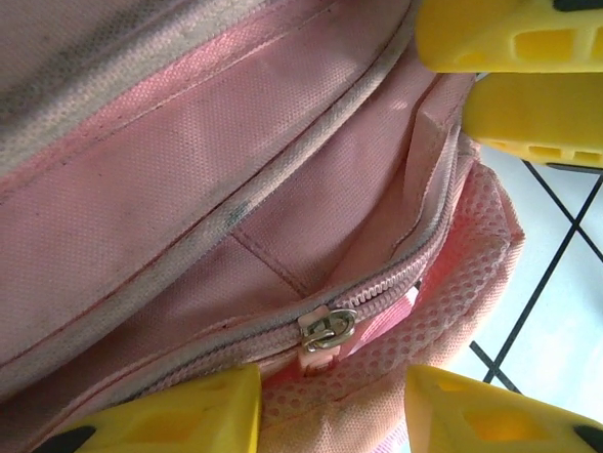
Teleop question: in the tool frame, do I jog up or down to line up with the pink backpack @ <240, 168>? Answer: up
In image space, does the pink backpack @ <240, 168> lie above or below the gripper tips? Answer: above
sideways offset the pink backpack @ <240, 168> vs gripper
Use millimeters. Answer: left: 20 millimeters
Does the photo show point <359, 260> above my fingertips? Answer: yes
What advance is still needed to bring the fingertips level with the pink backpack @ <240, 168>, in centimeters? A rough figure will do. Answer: 2 centimeters
